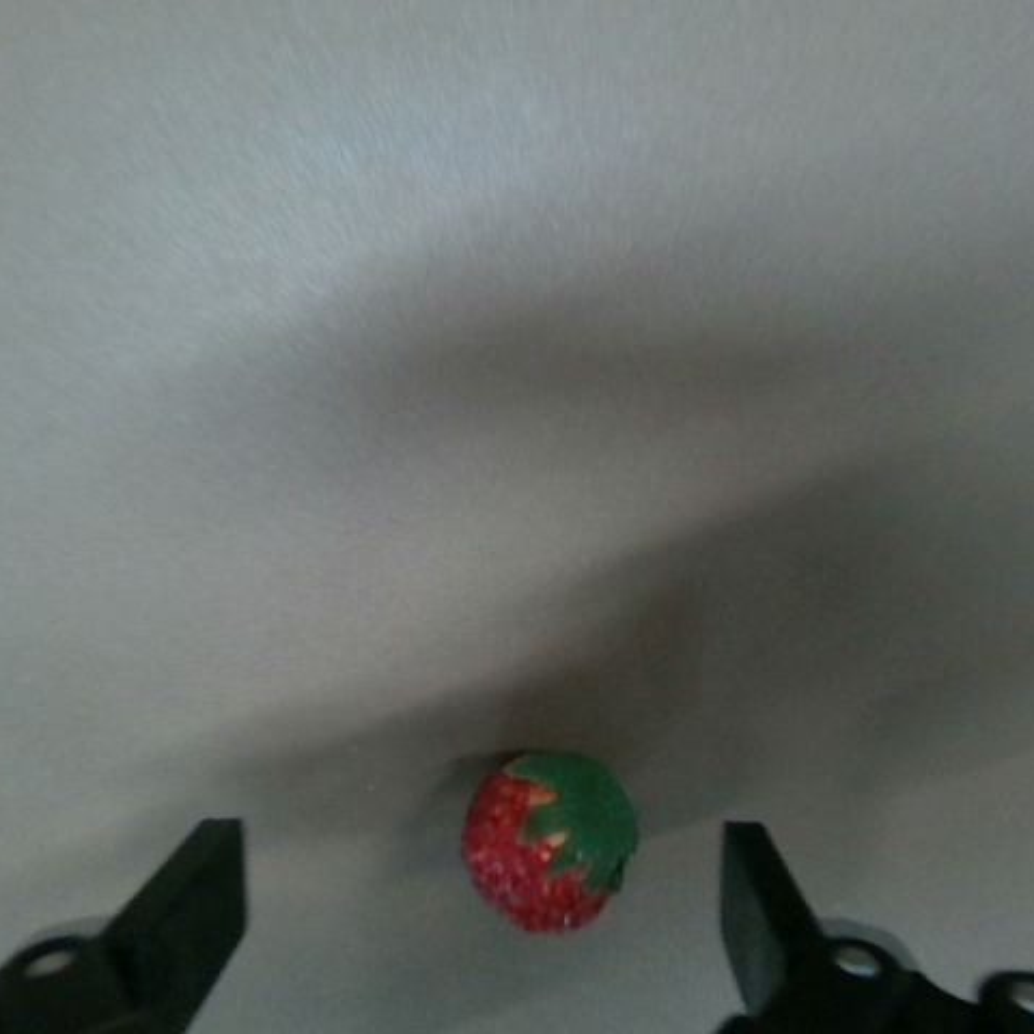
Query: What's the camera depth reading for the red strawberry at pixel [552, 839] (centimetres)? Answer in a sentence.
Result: The camera sees the red strawberry at pixel [552, 839] at a depth of 14.8 cm.
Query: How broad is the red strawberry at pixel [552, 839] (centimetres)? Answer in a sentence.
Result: The true width of the red strawberry at pixel [552, 839] is 3.1 cm.
